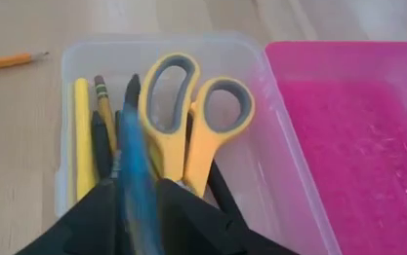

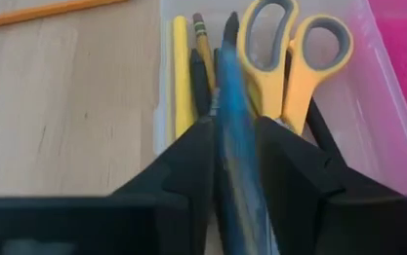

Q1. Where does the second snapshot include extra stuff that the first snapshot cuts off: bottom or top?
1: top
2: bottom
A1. 2

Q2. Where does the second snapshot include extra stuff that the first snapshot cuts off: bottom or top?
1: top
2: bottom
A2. 2

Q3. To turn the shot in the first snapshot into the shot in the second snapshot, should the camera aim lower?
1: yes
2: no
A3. 1

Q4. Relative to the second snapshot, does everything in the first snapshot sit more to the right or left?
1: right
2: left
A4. 2

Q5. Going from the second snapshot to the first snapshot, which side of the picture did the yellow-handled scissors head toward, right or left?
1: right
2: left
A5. 2

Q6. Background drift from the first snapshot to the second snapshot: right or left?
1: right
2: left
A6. 1

